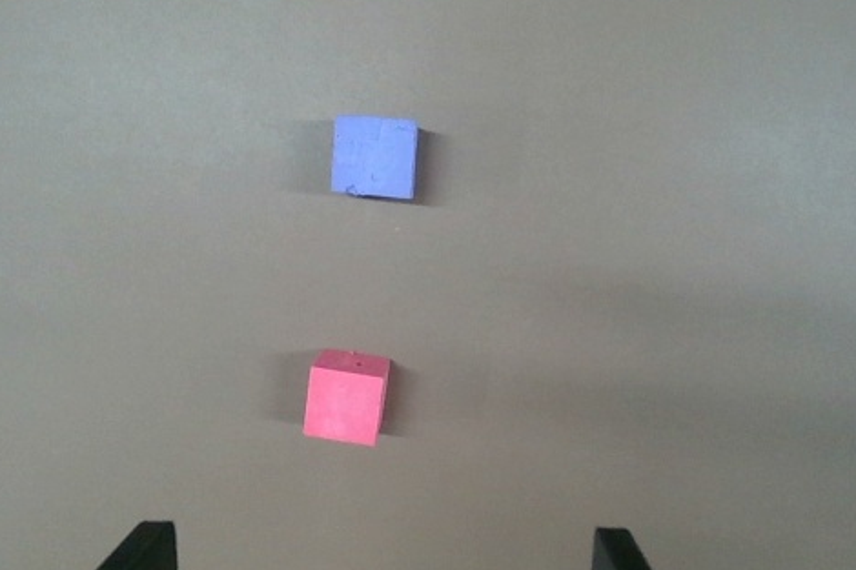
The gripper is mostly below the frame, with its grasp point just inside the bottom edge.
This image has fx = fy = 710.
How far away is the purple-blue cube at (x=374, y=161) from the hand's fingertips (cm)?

40.9 centimeters

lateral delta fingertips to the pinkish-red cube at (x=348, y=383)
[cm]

5.5 centimeters left

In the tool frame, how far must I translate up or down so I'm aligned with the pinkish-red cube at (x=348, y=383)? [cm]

3.9 centimeters down

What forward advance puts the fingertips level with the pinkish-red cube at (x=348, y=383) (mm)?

399 millimeters

